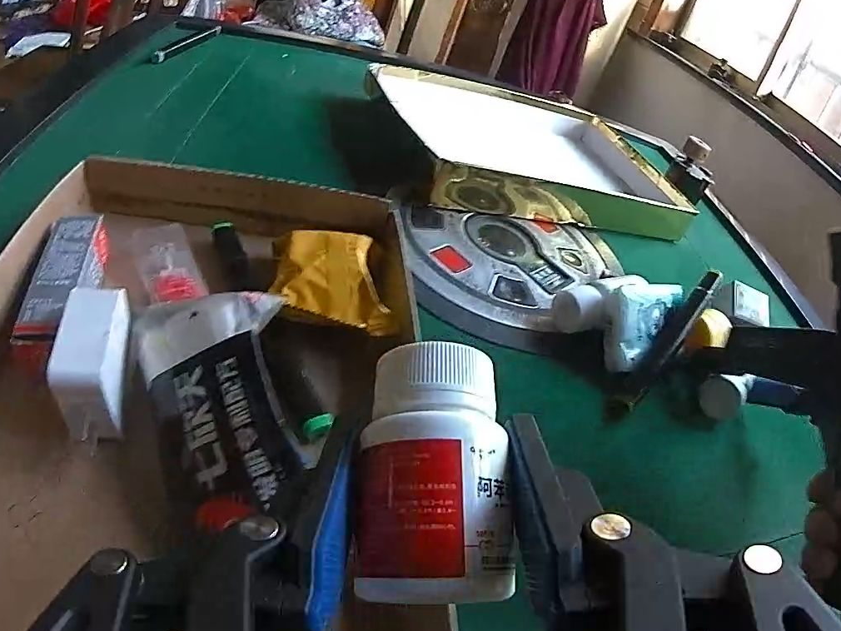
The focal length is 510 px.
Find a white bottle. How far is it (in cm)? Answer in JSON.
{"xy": [434, 478], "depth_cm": 9.6}
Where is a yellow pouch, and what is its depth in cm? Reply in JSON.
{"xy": [322, 279], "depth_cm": 24.9}
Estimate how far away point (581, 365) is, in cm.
31.5
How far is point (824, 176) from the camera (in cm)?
106.1
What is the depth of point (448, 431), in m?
0.101
